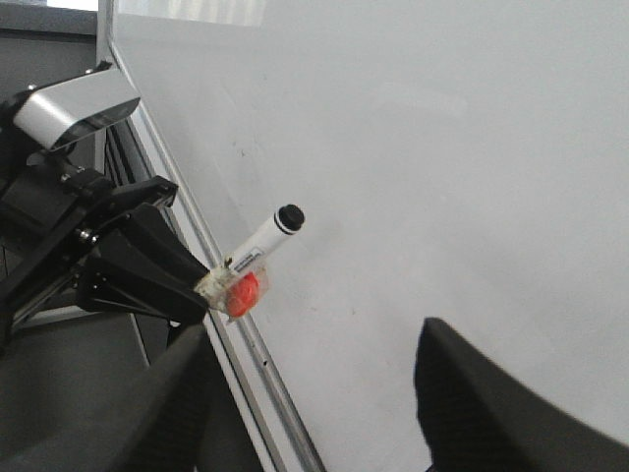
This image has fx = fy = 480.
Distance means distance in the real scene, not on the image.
The distance of the spot at [264, 324] from the spot at [35, 119] is about 23.5 centimeters.
By my estimate, the spot at [349, 67] is 27.1 centimeters from the camera.
In camera coordinates, the spot at [608, 302] has a depth of 16.6 centimeters.
By my estimate, the spot at [264, 324] is 40.5 centimeters from the camera.
The camera's distance to the spot at [511, 54] comes out to 18.5 centimeters.
By my estimate, the spot at [170, 434] is 7.9 centimeters from the camera.
The distance separating the spot at [349, 67] and the spot at [608, 302] is roughly 17.6 centimeters.
